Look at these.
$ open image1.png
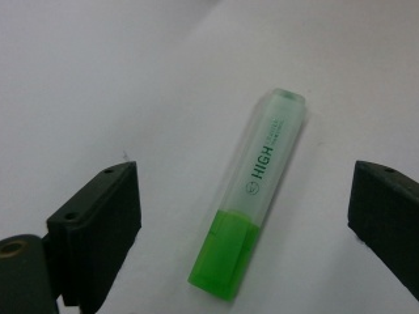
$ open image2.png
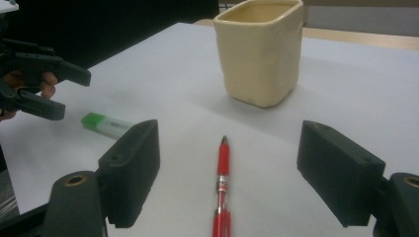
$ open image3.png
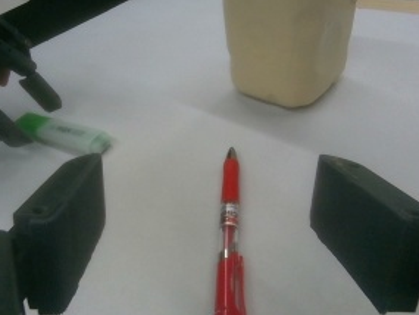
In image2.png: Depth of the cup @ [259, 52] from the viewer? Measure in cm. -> 22.9
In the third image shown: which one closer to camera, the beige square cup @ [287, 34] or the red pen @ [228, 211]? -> red pen
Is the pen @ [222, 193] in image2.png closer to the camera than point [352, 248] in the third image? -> No
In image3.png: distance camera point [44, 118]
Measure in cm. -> 30.7
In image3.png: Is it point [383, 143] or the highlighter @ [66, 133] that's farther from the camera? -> highlighter @ [66, 133]
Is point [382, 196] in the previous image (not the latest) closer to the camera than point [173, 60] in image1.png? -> Yes
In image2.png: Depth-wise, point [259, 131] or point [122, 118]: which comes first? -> point [259, 131]
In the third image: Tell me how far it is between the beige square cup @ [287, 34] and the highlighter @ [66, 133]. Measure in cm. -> 20.6
